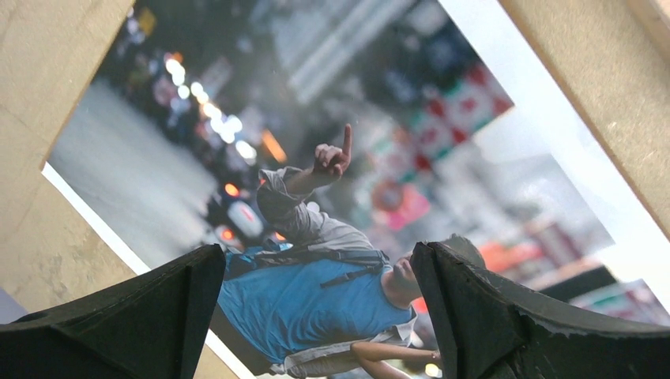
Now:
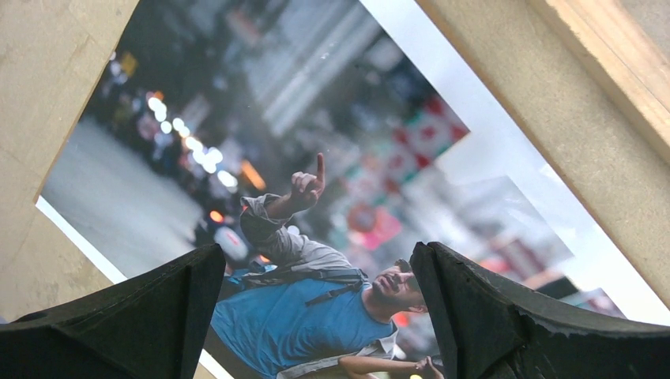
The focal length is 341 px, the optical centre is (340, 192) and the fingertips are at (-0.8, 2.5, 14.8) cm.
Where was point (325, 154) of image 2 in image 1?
[354, 126]
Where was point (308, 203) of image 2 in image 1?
[331, 178]
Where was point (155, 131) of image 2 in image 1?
[171, 96]
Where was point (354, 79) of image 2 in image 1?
[391, 43]
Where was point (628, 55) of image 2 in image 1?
out of view
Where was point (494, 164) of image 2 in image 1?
[537, 141]
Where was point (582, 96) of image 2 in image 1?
[642, 69]
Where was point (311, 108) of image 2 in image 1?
[342, 75]
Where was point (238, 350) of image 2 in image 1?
[246, 332]
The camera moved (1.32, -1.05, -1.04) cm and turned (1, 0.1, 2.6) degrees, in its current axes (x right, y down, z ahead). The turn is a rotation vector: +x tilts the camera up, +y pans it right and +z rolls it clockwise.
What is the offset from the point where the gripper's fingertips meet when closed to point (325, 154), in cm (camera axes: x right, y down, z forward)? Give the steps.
In image 1: (354, 126)
Lens distortion: small
Without the rotation = (354, 126) rotated by (-1, -0.1, -2.6) degrees = (350, 132)
Shift in x = 350 - 325 = 25 px
Pixels from centre = 350 - 340 = 10 px
Depth = (focal length * move right - pixels from centre * move ahead) / shift = (341 * 1.32 - 10 * (-1.04)) / 25 = (450.12 - (-10.4)) / 25 = 460.52 / 25 = 18.4 cm
Right of the camera = (x - centre x) * depth / focal length = (325 - 340) * 18.4 / 341 = -0.8 cm
Down from the camera = (y - centre y) * depth / focal length = (154 - 192) * 18.4 / 341 = -2.1 cm
Offset = (right, down, depth) - fingertips = (-0.8, -2.1, 18.4) - (-0.8, 2.5, 14.8) = (0.0, -4.6, 3.6) cm
Between the fingers? no
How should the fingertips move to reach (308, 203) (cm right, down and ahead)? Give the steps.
In image 1: (331, 178)
Lens distortion: small
Without the rotation = (331, 178) rotated by (-1, -0.1, -2.6) degrees = (330, 184)
Shift in x = 330 - 308 = 22 px
Pixels from centre = 330 - 340 = -10 px
Depth = (focal length * move right - pixels from centre * move ahead) / shift = (341 * 1.32 - (-10) * (-1.04)) / 22 = (450.12 - 10.4) / 22 = 439.72 / 22 = 20.0 cm
Right of the camera = (x - centre x) * depth / focal length = (308 - 340) * 20.0 / 341 = -1.9 cm
Down from the camera = (y - centre y) * depth / focal length = (203 - 192) * 20.0 / 341 = 0.6 cm
Offset = (right, down, depth) - fingertips = (-1.9, 0.6, 20.0) - (-0.8, 2.5, 14.8) = (-1.1, -1.9, 5.2) cm
Between the fingers? no
